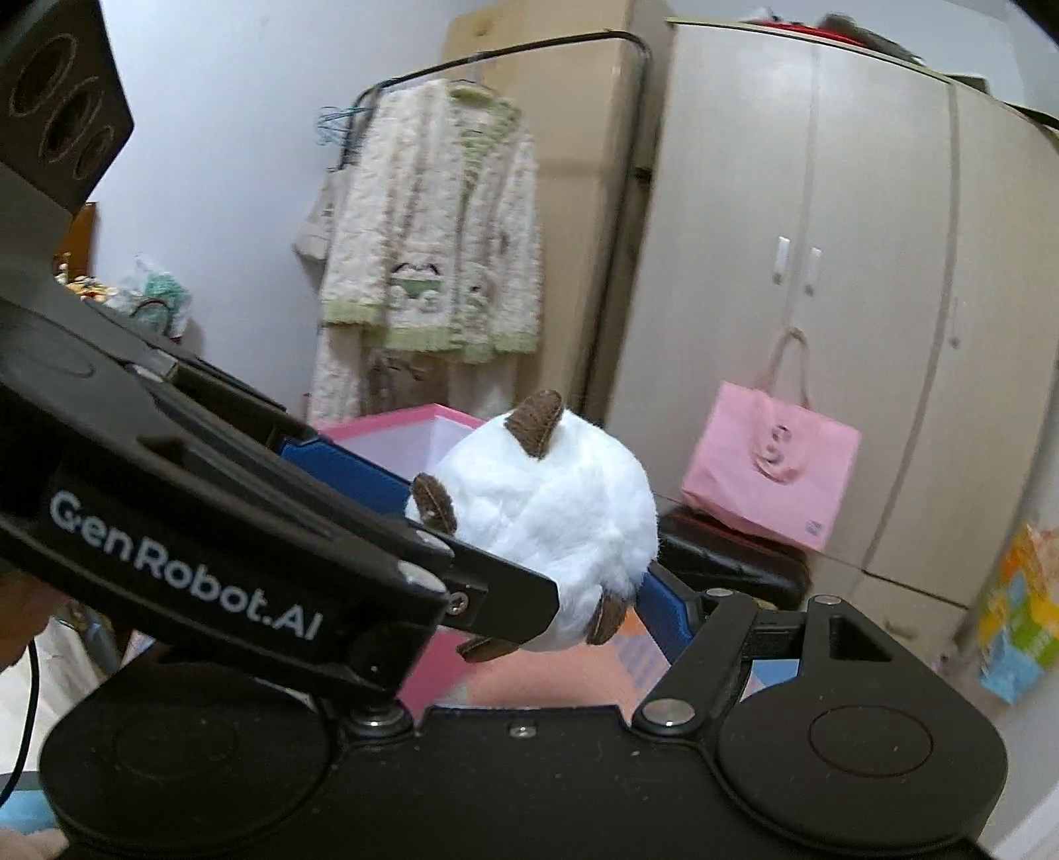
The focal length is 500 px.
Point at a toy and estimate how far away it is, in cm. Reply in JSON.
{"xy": [550, 523], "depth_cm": 12.8}
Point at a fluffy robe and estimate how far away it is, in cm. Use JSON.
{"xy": [423, 251], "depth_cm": 94.6}
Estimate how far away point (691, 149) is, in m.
0.894
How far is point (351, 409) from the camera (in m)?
1.038
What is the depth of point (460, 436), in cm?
51.3
